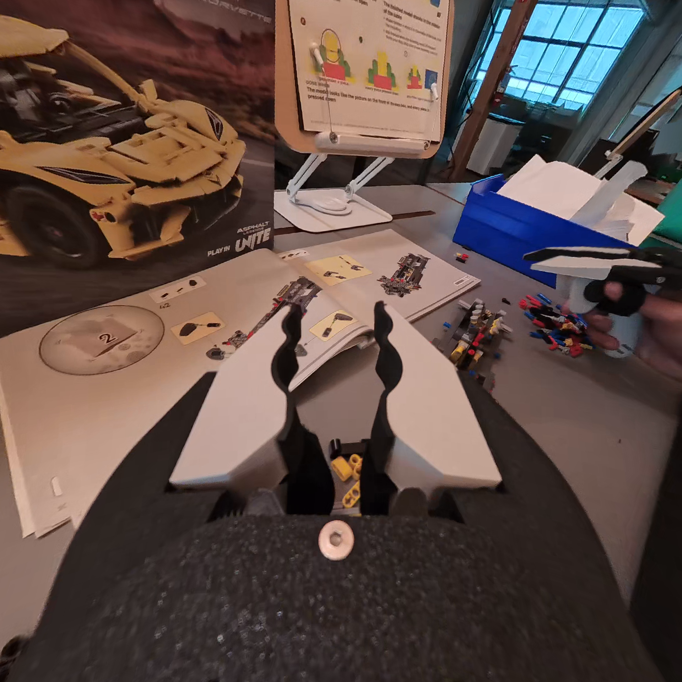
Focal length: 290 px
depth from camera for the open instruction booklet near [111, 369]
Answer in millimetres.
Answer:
222 millimetres
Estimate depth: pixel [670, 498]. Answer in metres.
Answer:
0.225 metres
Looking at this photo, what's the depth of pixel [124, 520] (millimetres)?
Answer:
56 millimetres
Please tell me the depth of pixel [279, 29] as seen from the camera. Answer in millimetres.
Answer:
310 millimetres
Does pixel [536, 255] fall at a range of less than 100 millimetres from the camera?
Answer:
no
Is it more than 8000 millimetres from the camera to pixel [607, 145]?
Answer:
no
